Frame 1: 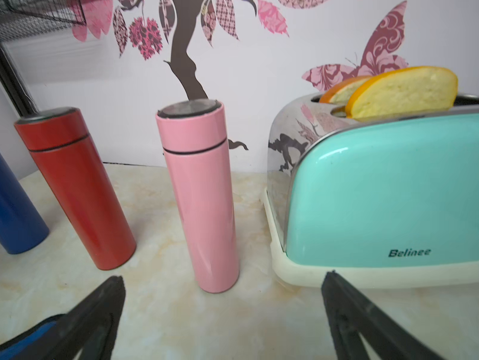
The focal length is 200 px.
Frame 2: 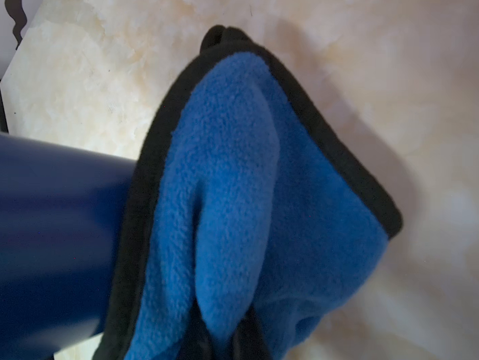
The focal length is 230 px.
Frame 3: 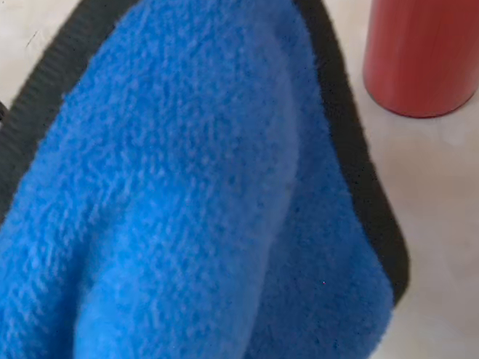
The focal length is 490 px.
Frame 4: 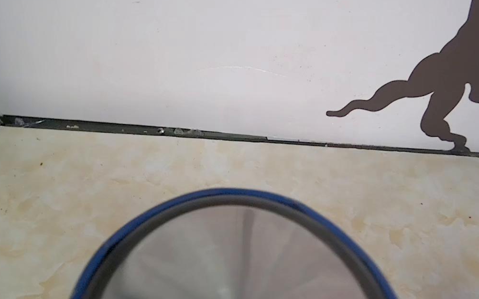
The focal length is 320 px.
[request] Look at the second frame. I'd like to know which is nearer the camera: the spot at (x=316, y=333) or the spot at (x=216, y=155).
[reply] The spot at (x=216, y=155).
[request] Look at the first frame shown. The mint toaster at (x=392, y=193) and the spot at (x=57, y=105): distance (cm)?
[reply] 85.5 centimetres.
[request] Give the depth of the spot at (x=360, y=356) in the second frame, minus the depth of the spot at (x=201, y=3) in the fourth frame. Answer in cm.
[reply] -21.6 centimetres.
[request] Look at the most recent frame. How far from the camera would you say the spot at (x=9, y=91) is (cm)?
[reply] 40.3 centimetres.
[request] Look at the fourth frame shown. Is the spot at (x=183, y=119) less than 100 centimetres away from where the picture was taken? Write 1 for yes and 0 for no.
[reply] 1
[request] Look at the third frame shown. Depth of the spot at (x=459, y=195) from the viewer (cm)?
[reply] 36.1 centimetres.
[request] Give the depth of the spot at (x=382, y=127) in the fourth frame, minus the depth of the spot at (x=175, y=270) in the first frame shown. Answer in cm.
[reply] 9.7 centimetres.
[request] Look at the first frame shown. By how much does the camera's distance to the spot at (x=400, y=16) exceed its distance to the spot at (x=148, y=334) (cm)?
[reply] 11.3 centimetres.
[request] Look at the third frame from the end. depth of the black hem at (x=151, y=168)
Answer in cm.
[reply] 7.7 centimetres.
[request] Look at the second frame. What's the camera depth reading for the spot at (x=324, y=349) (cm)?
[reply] 12.6 centimetres.
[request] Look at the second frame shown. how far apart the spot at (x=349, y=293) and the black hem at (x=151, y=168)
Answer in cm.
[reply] 10.5 centimetres.
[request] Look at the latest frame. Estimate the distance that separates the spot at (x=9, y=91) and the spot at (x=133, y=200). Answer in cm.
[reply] 23.3 centimetres.
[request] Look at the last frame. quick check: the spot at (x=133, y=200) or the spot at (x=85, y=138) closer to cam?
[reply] The spot at (x=133, y=200).
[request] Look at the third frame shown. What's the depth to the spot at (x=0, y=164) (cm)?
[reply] 7.5 centimetres.
